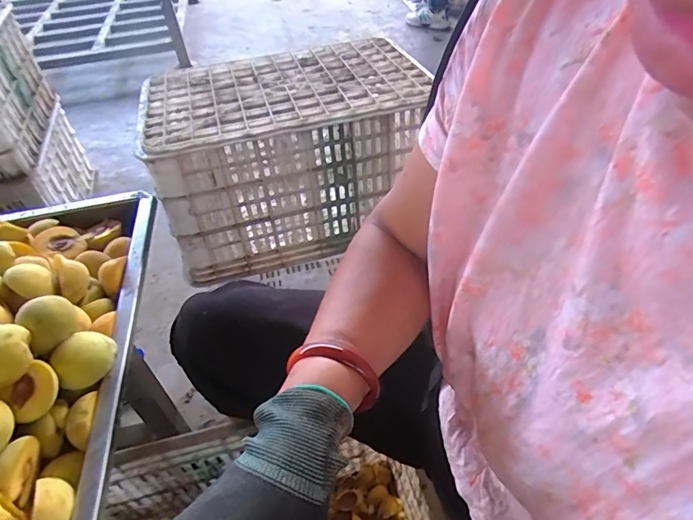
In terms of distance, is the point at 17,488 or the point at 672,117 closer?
the point at 672,117

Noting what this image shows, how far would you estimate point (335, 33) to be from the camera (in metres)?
2.382

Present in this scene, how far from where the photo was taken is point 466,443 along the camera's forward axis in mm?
400

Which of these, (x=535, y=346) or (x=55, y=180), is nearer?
(x=535, y=346)

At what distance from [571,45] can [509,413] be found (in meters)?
0.219

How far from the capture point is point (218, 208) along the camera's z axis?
0.748m

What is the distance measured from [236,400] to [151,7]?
2333 mm

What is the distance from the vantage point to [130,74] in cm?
206.8

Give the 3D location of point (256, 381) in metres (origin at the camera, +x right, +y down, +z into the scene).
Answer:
(-0.106, 0.142, 0.531)

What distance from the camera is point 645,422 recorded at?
19.8cm

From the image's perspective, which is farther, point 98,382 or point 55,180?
point 55,180

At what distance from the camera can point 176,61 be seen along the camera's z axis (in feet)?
7.022

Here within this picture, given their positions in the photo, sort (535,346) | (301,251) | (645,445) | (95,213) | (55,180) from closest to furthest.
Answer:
(645,445) → (535,346) → (95,213) → (301,251) → (55,180)

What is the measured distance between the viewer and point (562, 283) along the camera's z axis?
24.7 centimetres

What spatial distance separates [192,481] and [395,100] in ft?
2.181

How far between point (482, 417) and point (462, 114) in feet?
0.684

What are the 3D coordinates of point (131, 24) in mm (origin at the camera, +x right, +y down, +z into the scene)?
(-1041, -1137, 2188)

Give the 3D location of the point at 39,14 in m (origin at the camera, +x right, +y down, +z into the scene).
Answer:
(-1.468, -1.172, 2.161)

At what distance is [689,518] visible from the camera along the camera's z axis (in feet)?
0.627

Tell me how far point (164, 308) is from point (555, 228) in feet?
3.475

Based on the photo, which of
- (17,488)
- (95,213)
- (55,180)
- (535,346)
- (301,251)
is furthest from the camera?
(55,180)

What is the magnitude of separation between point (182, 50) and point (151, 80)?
1.500m

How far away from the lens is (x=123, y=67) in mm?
2065
